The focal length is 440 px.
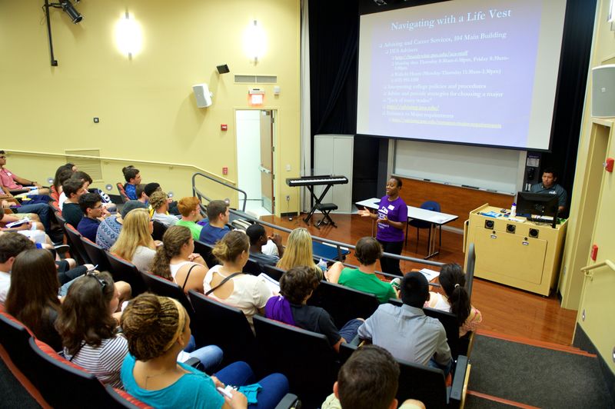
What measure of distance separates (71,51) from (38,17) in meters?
0.68

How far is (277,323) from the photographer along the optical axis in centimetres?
250

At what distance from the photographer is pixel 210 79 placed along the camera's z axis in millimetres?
8531

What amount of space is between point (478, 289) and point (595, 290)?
1912 mm

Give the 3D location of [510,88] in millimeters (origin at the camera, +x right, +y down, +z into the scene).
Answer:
(3114, -1772, 6789)

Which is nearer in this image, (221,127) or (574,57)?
(574,57)

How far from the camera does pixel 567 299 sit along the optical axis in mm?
5395

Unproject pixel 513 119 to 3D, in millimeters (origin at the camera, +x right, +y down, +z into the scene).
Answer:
(3185, -1311, 6840)

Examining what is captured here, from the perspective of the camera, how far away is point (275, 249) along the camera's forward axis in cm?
458

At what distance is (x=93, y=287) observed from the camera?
2.16m

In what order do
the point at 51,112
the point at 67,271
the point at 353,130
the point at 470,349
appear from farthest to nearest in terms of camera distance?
the point at 353,130, the point at 51,112, the point at 67,271, the point at 470,349

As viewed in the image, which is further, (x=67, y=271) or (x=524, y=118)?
(x=524, y=118)

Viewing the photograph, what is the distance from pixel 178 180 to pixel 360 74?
4174mm

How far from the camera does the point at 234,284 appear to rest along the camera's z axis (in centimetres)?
291

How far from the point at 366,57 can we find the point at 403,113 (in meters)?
1.39

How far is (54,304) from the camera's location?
2490 millimetres

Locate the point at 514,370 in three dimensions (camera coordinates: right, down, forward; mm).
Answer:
(1821, 1456, 3896)

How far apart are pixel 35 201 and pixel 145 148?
7.86 ft

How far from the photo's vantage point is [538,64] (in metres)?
6.43

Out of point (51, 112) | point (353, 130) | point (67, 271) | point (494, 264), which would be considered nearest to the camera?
point (67, 271)

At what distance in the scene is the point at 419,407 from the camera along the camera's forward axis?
174 cm

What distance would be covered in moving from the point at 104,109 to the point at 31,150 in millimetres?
1403

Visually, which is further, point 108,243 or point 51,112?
point 51,112
